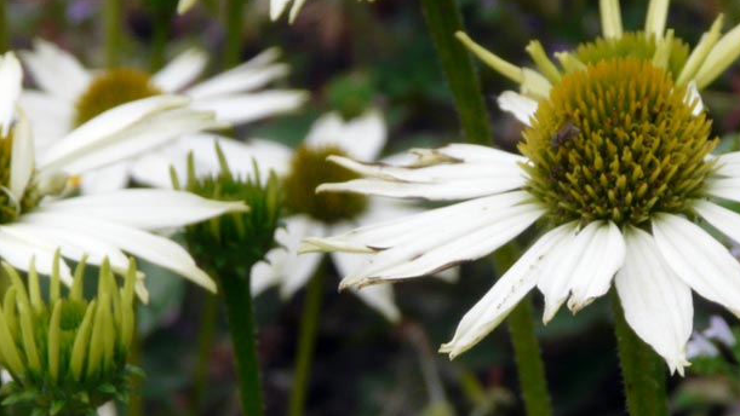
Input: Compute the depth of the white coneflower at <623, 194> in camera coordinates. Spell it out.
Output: Thirty-nine centimetres
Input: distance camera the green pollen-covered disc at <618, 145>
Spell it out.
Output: Forty centimetres
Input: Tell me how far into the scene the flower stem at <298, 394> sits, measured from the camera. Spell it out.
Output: Fifty-nine centimetres
